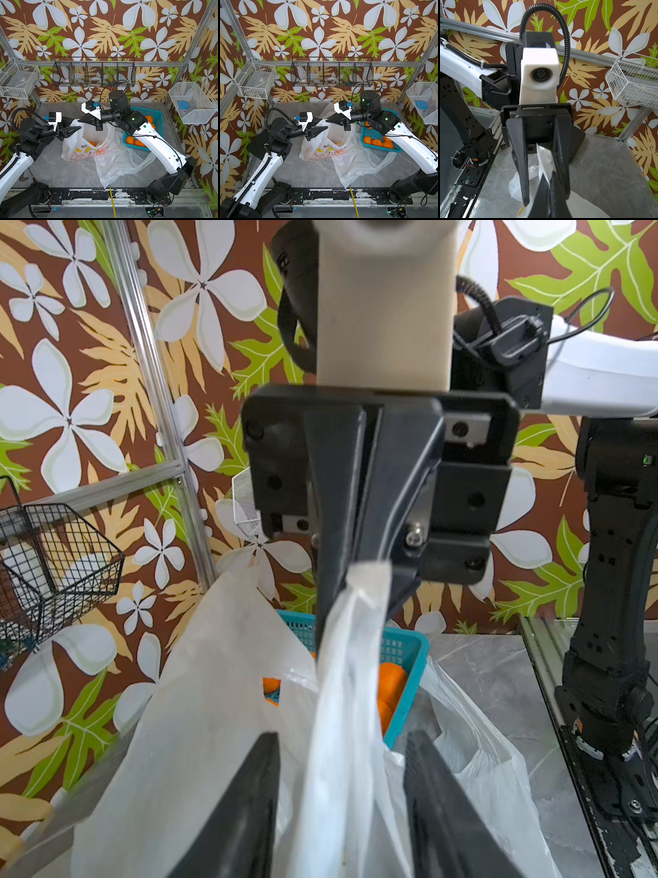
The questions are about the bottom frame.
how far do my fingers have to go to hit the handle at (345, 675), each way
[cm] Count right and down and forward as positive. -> (0.1, -3.1, -0.6)
